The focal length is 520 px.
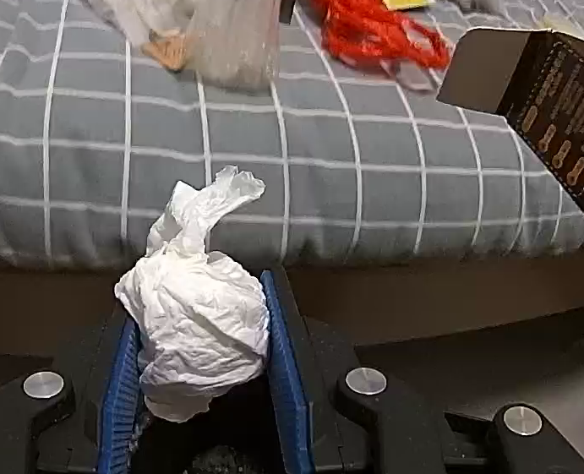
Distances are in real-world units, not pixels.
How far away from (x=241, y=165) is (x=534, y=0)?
21.39 inches

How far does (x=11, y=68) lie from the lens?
0.950 feet

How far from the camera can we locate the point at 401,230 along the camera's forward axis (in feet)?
1.149

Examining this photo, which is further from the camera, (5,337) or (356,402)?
(5,337)

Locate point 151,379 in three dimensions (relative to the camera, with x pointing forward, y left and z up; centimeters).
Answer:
(9.8, 2.7, -2.9)

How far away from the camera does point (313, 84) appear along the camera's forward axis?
0.356m

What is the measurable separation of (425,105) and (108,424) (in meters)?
0.350

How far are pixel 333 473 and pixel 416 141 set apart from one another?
31.3cm

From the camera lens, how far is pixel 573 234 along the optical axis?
1.363 ft

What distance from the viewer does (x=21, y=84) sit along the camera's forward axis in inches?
11.26

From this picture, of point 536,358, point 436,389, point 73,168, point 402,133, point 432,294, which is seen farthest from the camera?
point 536,358

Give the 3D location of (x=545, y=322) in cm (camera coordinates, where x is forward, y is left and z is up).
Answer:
(96.2, -51.9, -18.5)

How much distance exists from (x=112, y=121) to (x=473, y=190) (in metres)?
0.253

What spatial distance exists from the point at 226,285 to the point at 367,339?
0.461 metres

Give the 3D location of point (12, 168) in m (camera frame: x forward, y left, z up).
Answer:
(0.269, 0.161, 0.037)

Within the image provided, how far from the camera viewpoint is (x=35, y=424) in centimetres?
6.7

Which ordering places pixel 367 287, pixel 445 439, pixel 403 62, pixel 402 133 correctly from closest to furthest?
1. pixel 445 439
2. pixel 402 133
3. pixel 403 62
4. pixel 367 287

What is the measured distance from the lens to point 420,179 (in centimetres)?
34.9

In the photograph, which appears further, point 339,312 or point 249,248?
point 339,312

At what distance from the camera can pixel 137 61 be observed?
32.3cm

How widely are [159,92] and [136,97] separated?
0.016 m

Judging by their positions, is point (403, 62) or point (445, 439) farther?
point (403, 62)

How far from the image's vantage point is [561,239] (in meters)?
0.415
